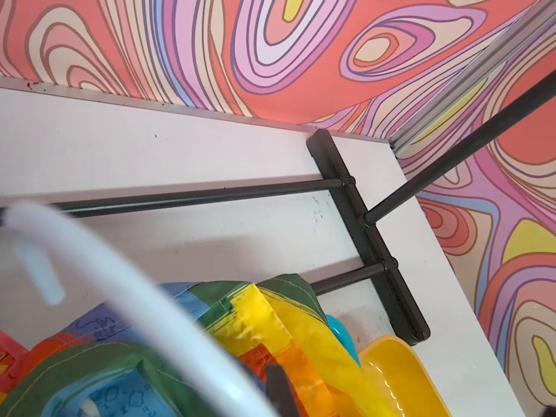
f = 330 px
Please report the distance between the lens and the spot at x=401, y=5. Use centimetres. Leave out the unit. 56.3
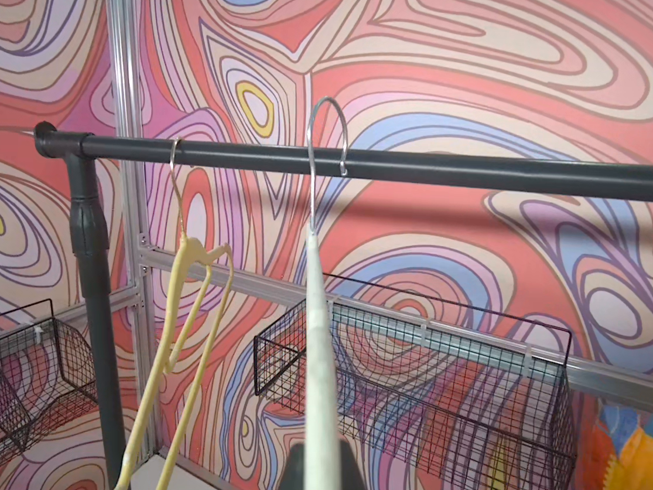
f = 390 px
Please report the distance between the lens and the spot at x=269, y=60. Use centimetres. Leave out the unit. 64.7
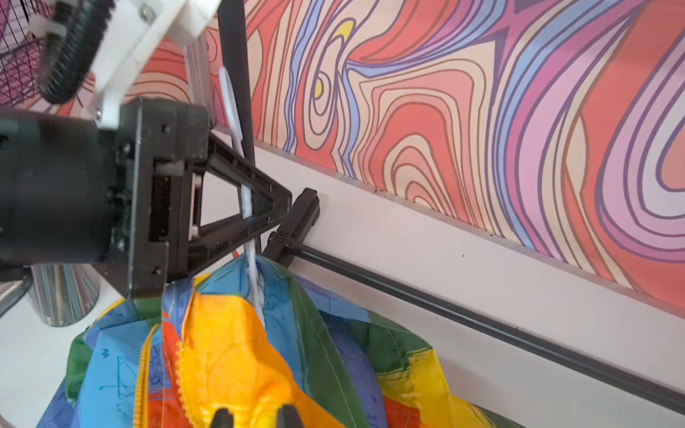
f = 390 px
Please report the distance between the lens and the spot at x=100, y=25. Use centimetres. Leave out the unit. 10.1
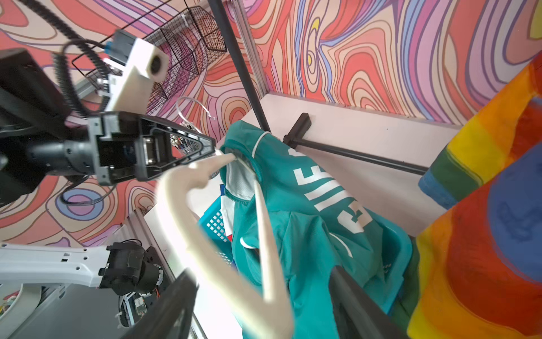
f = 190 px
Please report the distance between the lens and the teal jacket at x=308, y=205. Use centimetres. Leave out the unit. 29.5
